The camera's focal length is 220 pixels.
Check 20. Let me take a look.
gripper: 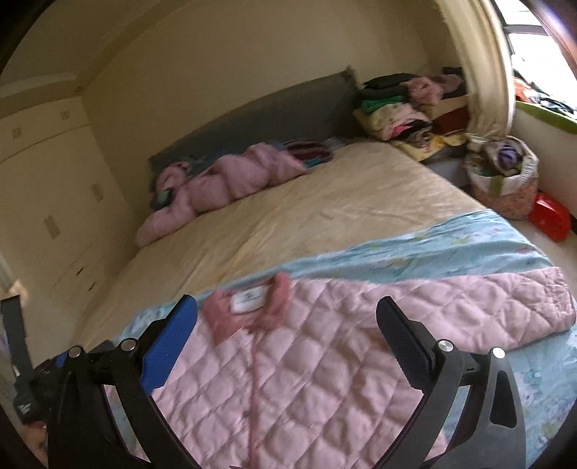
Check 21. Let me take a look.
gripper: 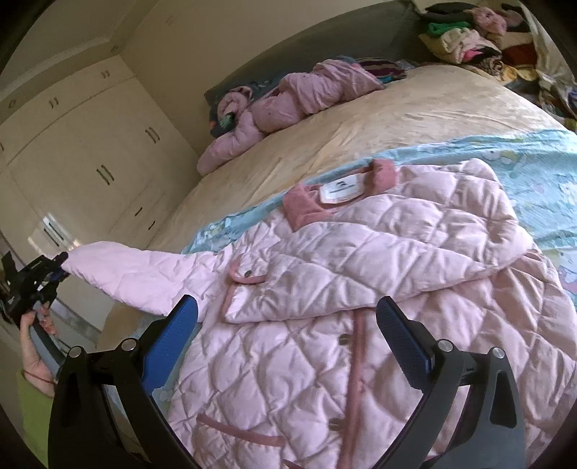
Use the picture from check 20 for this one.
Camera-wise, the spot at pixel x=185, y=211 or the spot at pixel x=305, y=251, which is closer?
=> the spot at pixel x=305, y=251
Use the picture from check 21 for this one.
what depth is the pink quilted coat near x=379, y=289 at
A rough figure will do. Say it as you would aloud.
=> twenty-two centimetres
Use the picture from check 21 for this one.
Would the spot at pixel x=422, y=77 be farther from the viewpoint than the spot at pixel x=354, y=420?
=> yes
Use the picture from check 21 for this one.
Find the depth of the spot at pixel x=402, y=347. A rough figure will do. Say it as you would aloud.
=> eight centimetres
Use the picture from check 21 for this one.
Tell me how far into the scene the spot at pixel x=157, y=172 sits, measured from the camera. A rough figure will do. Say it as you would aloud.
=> two hundred eight centimetres
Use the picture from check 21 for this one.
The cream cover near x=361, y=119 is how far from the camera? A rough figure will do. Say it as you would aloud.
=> seventy-three centimetres
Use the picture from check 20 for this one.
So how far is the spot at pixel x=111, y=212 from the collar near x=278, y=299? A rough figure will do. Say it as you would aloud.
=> two hundred sixty-eight centimetres
